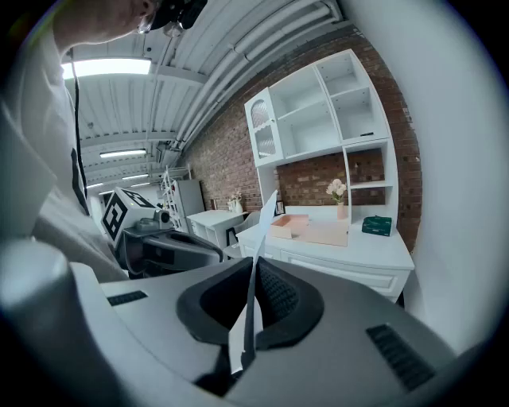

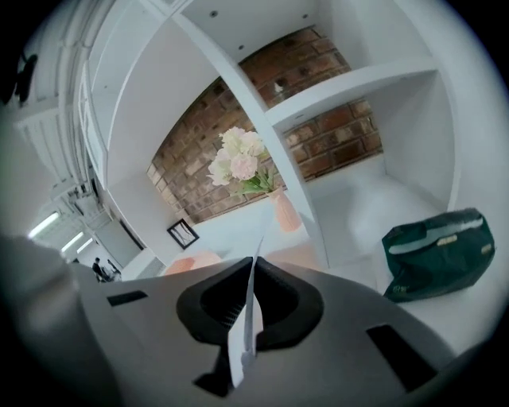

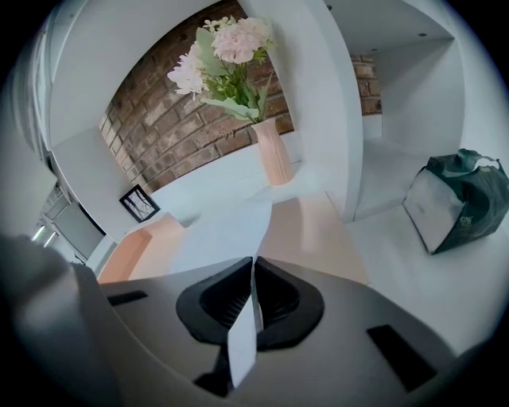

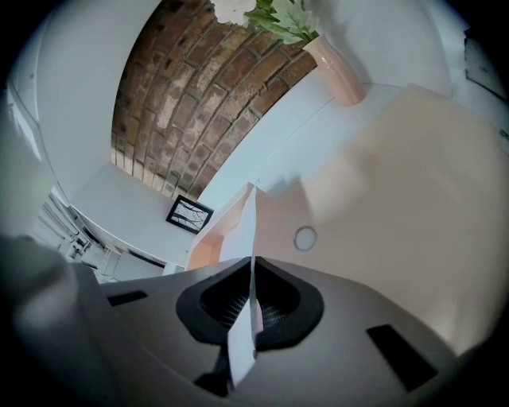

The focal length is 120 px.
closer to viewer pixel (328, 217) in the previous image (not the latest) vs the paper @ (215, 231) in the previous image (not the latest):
pixel (328, 217) in the previous image (not the latest)
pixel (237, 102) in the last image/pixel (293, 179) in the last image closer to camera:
pixel (293, 179) in the last image
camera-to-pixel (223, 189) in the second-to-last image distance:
1 foot
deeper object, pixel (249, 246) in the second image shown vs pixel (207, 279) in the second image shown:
pixel (249, 246) in the second image shown
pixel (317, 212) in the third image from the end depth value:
1 foot
